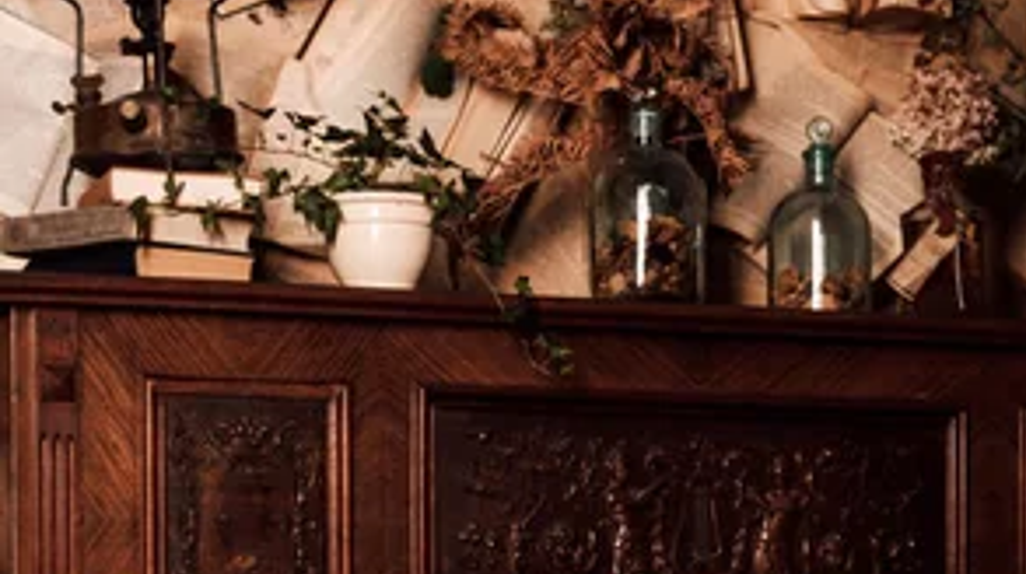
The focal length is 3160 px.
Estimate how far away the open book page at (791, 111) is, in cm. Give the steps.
Opposite edges: (851, 79), (726, 229)
Real size ≈ 29.0 cm
Size in the image = sqrt((851 - 726)^2 + (229 - 79)^2) = 195 px
Depth = focal length * real size / size in the image = 3160 * 29.0 / 195 = 469.9 cm
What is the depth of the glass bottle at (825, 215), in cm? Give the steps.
Opposite edges: (819, 120), (819, 312)
Real size ≈ 27.2 cm
Size in the image = 312 - 120 = 192 px
Depth = focal length * real size / size in the image = 3160 * 27.2 / 192 = 447.7 cm
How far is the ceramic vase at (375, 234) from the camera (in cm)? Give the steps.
Opposite edges: (330, 245), (432, 245)
Real size ≈ 13.2 cm
Size in the image = 432 - 330 = 102 px
Depth = focal length * real size / size in the image = 3160 * 13.2 / 102 = 408.9 cm
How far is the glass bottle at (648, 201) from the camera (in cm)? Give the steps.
Opposite edges: (653, 99), (645, 299)
Real size ≈ 27.6 cm
Size in the image = sqrt((653 - 645)^2 + (299 - 99)^2) = 200 px
Depth = focal length * real size / size in the image = 3160 * 27.6 / 200 = 436.1 cm
